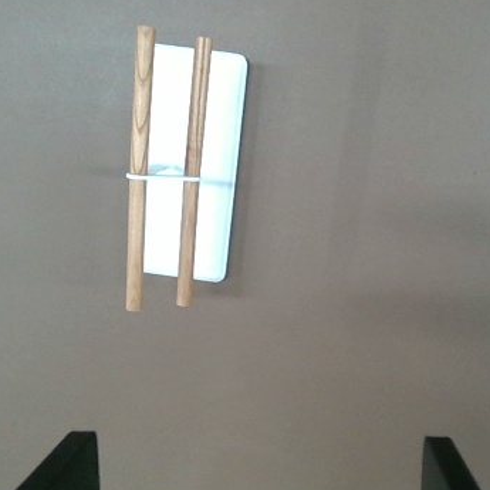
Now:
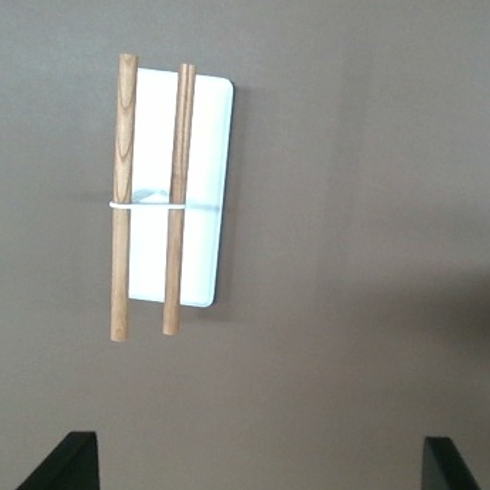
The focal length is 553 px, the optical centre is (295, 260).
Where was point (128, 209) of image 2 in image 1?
[144, 180]
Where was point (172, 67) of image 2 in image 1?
[187, 42]
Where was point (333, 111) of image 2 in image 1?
[346, 88]
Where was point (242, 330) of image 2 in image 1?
[253, 305]
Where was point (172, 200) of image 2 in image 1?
[187, 173]
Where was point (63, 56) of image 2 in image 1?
[79, 30]
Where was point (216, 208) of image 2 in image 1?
[229, 183]
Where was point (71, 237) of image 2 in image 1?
[86, 212]
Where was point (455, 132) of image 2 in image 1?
[467, 111]
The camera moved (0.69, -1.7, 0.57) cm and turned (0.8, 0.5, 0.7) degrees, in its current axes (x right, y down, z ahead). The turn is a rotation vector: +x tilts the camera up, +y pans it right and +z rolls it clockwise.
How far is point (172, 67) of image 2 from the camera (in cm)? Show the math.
Match in image 1: (187, 42)
Lens distortion: small
With the camera's turn undone = (187, 42) rotated by (-0.8, -0.5, -0.7) degrees = (180, 52)
Disparity in y = 52 − 67 = -15 px
Pixels from centre = 52 − 260 = -208 px
Depth = (focal length × move down − pixels from centre × move ahead) ÷ disparity = (553 × (-1.7) − (-208) × 0.57) ÷ (-15) = (-940.1 − (-118.56)) ÷ (-15) = -821.54 ÷ (-15) = 54.8 cm
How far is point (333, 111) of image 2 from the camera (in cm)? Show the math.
Match in image 1: (346, 88)
Lens distortion: small
With the camera's turn undone = (346, 88) rotated by (-0.8, -0.5, -0.7) degrees = (339, 96)
Disparity in y = 96 − 111 = -15 px
Pixels from centre = 96 − 260 = -164 px
Depth = (focal length × move down − pixels from centre × move ahead) ÷ disparity = (553 × (-1.7) − (-164) × 0.57) ÷ (-15) = (-940.1 − (-93.48)) ÷ (-15) = -846.62 ÷ (-15) = 56.4 cm
